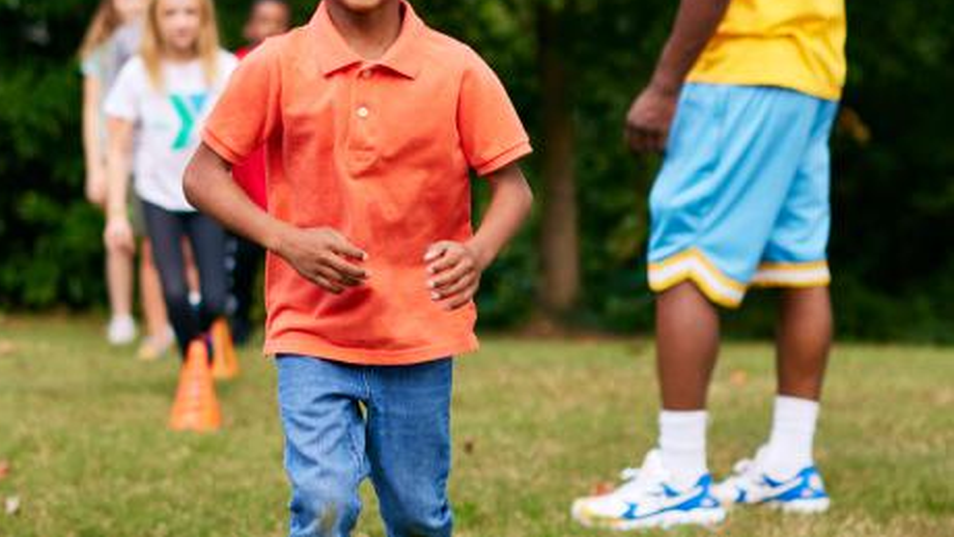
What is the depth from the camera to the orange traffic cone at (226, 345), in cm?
1315.5
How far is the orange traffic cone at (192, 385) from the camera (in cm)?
1069.0
